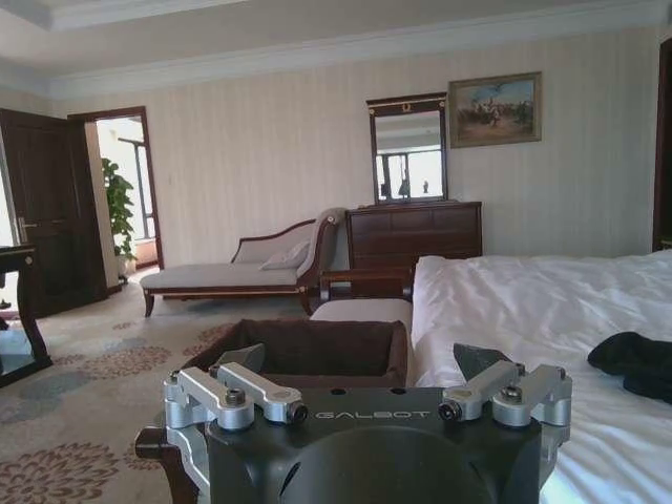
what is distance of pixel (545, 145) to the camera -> Somewhere near 375.6 centimetres.
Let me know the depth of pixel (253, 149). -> The depth is 417.0 centimetres.
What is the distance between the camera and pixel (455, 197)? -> Approximately 393.9 centimetres.
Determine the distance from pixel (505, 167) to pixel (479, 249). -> That's roughly 91.1 centimetres.
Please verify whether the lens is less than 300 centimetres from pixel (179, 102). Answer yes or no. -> no
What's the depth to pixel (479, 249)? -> It's 350.0 centimetres away.
